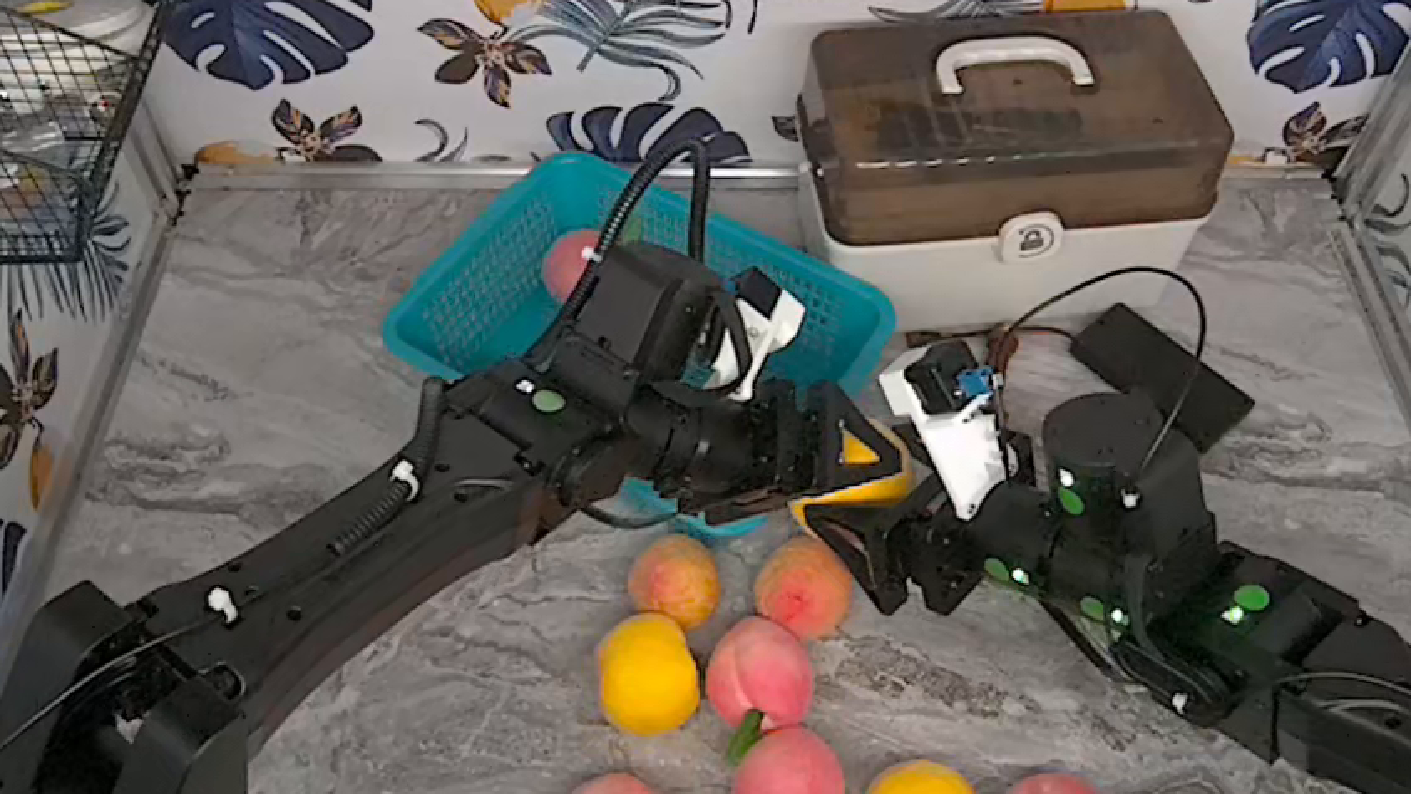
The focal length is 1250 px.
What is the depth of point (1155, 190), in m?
1.023
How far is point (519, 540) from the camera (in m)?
0.590
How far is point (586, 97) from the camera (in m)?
1.216
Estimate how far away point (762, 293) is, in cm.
77.5
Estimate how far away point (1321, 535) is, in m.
0.993
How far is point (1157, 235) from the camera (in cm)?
103.9
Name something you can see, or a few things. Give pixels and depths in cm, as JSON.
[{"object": "brown lidded storage box", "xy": [1016, 168], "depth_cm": 96.3}, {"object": "black phone", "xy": [1123, 345], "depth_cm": 109.0}, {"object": "yellow peach", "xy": [650, 680], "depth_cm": 85.8}, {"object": "pink peach", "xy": [787, 784], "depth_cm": 80.6}]
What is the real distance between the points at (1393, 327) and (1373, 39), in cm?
27.0
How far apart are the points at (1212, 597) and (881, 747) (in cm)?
35.7
